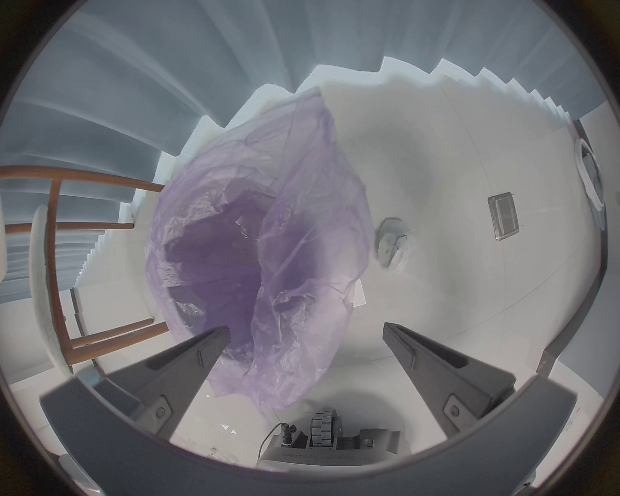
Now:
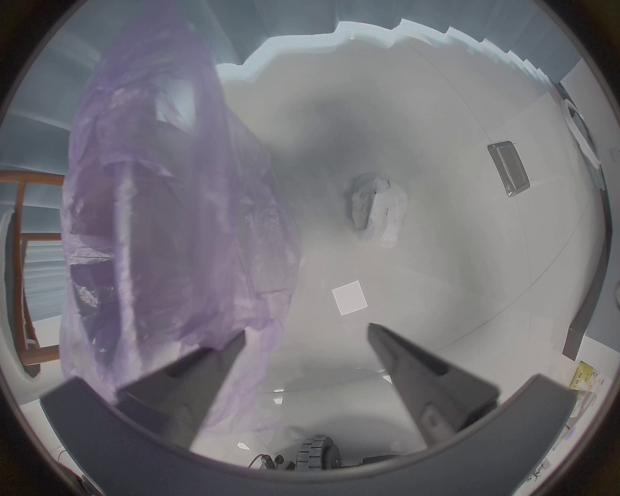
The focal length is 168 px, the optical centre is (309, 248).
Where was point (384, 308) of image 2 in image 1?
[388, 313]
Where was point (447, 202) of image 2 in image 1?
[444, 244]
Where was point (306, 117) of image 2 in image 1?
[350, 161]
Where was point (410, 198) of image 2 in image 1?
[418, 239]
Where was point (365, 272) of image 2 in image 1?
[379, 287]
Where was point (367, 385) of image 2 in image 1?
[370, 367]
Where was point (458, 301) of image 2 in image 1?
[441, 314]
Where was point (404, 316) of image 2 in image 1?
[401, 320]
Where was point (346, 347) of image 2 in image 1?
[359, 338]
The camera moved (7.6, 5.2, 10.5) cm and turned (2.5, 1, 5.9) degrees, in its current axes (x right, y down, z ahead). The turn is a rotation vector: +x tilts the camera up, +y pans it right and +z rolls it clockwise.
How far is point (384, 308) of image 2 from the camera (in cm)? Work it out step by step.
Same point in image 1: (388, 313)
Lens distortion: too large to triangulate
Estimated depth ≈ 25.7 cm
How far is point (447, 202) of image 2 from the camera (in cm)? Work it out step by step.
Same point in image 1: (444, 244)
Lens distortion: too large to triangulate
Estimated depth ≈ 23.4 cm
